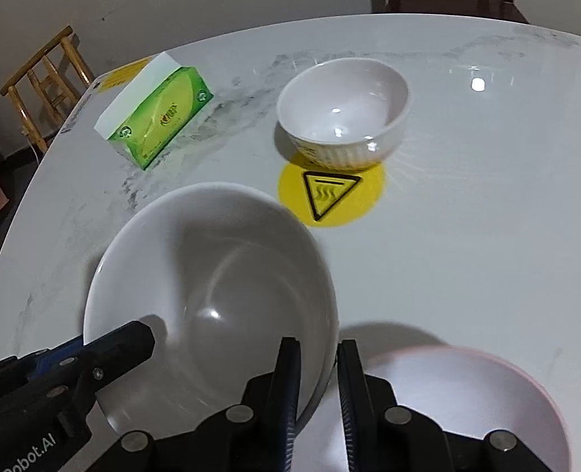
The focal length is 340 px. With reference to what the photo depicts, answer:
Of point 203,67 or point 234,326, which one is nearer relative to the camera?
point 234,326

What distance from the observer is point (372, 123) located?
1.038 ft

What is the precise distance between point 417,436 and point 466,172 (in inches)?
10.22

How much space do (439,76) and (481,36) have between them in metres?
0.126

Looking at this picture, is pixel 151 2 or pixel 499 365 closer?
pixel 499 365

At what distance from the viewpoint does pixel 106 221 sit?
379 millimetres

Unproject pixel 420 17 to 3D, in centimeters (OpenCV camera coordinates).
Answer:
(18.0, -32.2, 39.9)

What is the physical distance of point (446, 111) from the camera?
0.304 metres

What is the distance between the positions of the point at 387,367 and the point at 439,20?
1.549ft

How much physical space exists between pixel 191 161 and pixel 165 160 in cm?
4.4

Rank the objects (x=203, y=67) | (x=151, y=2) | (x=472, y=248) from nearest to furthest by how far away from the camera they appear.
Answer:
(x=472, y=248) < (x=203, y=67) < (x=151, y=2)

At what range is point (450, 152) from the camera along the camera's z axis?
0.281 meters

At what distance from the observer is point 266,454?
0.215 feet

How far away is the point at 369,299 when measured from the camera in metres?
0.244

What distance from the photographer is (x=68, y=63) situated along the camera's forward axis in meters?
1.093

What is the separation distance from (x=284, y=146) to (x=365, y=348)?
21.2 cm

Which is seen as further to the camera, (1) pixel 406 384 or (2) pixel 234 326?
(2) pixel 234 326

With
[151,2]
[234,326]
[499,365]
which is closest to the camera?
[499,365]

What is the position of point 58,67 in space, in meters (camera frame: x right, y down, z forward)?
(-1.021, -0.741, 1.109)

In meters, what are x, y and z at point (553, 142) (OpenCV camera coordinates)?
(0.253, -0.097, 0.253)

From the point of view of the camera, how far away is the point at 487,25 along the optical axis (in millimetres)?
359

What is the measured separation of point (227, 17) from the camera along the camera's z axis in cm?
97.5

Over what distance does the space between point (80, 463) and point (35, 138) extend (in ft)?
4.403
